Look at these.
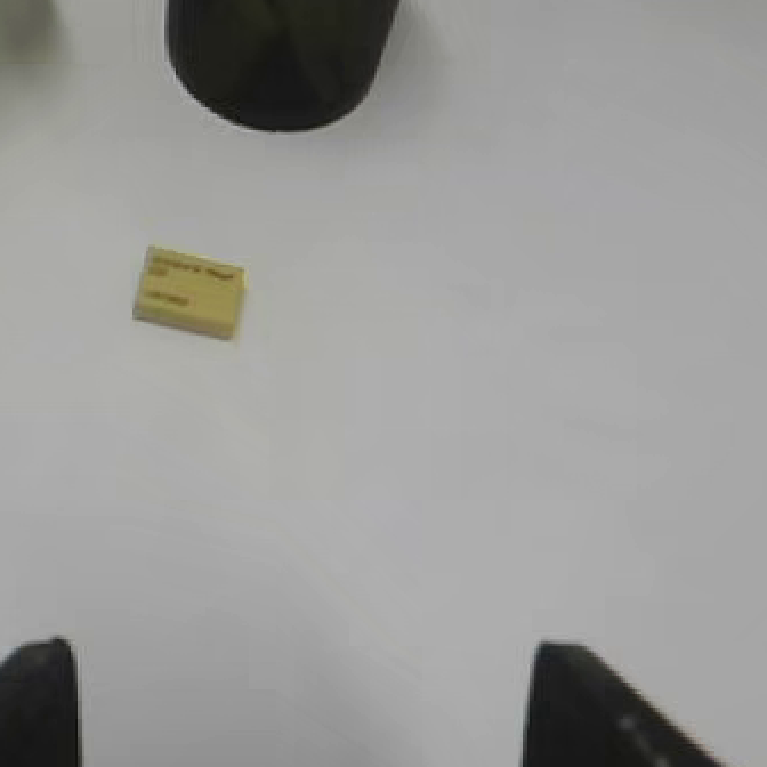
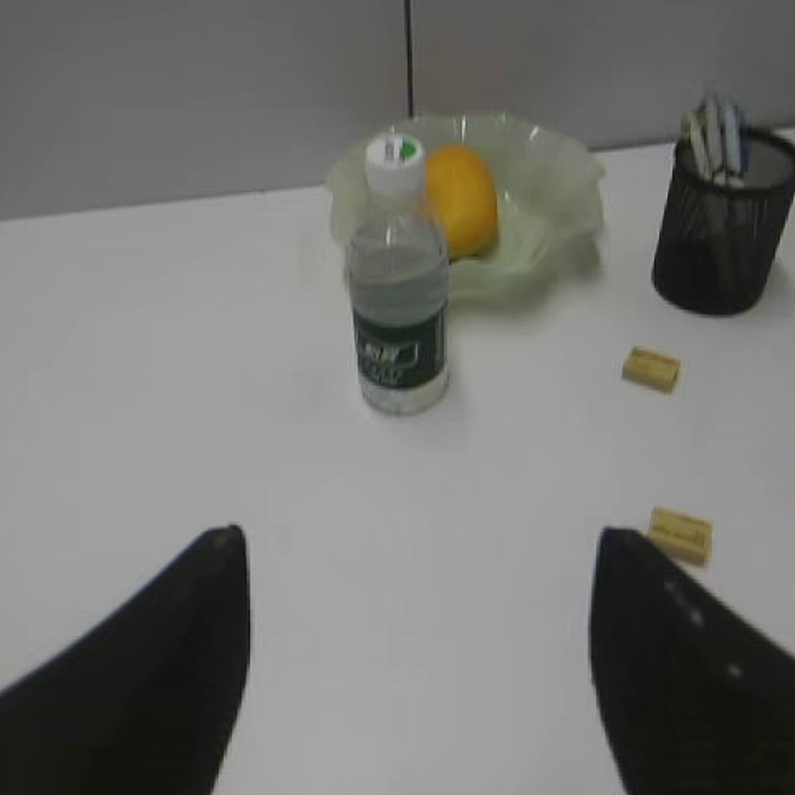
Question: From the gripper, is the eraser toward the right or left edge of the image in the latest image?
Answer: right

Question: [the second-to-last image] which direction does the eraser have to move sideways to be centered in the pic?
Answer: right

